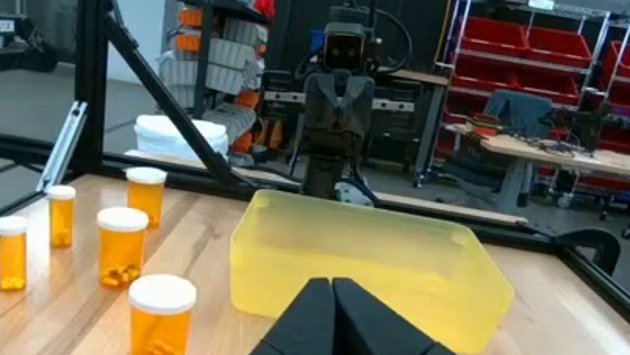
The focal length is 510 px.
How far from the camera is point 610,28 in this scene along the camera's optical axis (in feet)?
13.264

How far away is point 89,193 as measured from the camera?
0.675 meters

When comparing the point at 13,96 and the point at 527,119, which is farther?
the point at 13,96

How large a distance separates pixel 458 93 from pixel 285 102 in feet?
11.550

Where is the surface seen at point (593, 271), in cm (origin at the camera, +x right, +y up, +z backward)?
(36.1, -12.3, -67.7)

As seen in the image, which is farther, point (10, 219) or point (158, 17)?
point (158, 17)

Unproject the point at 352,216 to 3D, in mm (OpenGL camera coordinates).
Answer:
(43, -47, -601)

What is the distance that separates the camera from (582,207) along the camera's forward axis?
4.125m

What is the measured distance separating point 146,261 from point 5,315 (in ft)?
0.501

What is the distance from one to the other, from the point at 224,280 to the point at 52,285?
0.162 meters

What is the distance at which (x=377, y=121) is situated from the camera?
0.606 meters

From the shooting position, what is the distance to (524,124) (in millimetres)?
2814

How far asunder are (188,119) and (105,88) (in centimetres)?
13.5

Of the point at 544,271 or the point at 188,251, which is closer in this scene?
the point at 188,251

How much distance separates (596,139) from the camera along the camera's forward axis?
270.9 cm

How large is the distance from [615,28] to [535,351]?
4.315 m

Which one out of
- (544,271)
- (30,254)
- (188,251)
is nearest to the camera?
(30,254)

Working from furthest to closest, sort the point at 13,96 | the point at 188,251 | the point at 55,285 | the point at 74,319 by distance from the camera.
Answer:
the point at 13,96, the point at 188,251, the point at 55,285, the point at 74,319

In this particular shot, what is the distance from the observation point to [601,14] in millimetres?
4111

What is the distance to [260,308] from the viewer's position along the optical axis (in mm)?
450

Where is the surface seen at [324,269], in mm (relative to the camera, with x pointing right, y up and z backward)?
(7, -80, -434)

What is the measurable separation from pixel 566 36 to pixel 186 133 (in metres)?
3.903

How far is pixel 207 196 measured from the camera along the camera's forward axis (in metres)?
0.748
